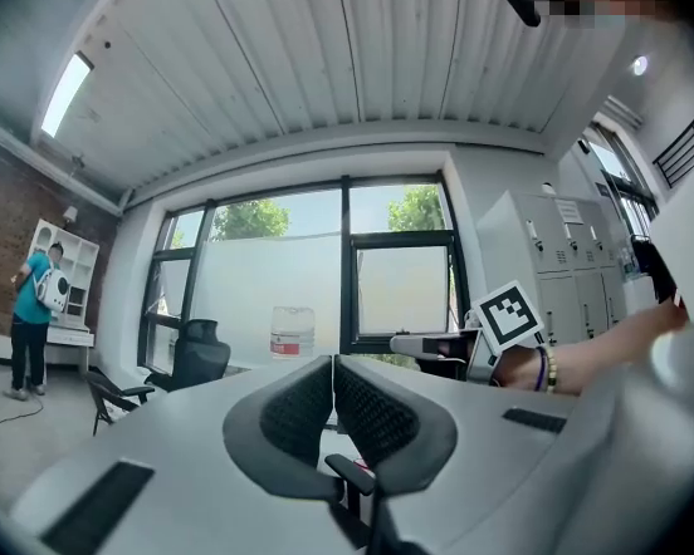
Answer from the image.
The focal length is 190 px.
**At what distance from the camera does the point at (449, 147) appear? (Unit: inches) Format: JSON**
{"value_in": 59}

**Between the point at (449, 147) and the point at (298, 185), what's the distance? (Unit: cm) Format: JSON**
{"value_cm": 164}

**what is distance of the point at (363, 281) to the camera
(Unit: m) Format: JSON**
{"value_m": 1.75}

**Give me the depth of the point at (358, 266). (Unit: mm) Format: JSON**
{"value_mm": 1750}

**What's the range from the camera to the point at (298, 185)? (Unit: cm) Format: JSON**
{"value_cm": 198}

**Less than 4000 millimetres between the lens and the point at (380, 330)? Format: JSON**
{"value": true}

